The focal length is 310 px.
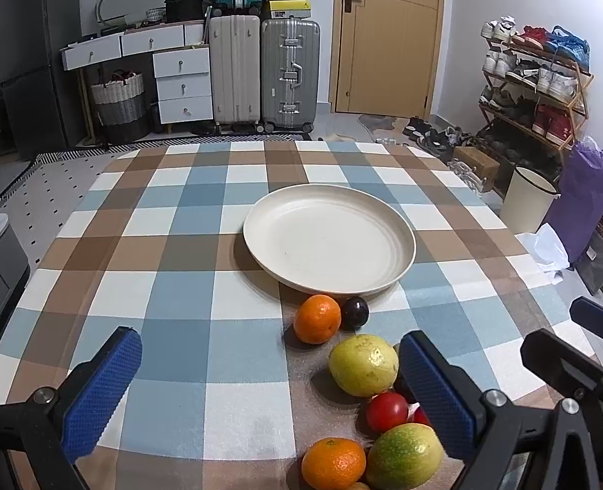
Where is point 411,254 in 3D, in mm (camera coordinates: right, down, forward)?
(122, 10, 325)

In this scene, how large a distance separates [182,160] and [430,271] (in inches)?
17.82

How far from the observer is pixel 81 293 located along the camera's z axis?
0.882ft

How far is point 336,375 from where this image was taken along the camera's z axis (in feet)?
0.695

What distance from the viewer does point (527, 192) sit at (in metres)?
1.058

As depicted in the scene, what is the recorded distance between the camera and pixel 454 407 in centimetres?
7.2

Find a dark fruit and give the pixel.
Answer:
(402,385)

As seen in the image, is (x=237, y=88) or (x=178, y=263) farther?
(x=237, y=88)

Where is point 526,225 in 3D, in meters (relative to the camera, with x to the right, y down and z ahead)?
(1.028, -0.083, 1.125)

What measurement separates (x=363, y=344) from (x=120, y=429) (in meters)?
0.196

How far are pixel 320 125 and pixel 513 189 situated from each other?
1361mm

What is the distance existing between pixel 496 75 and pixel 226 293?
179.9 cm

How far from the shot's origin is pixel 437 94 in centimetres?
229.4

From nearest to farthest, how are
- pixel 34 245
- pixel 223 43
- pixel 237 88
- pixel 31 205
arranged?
pixel 34 245 < pixel 31 205 < pixel 223 43 < pixel 237 88

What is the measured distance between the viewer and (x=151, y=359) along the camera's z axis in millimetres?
228

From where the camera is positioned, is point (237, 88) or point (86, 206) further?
point (237, 88)

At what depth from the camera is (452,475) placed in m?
0.167

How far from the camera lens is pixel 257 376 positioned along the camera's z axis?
0.231 meters
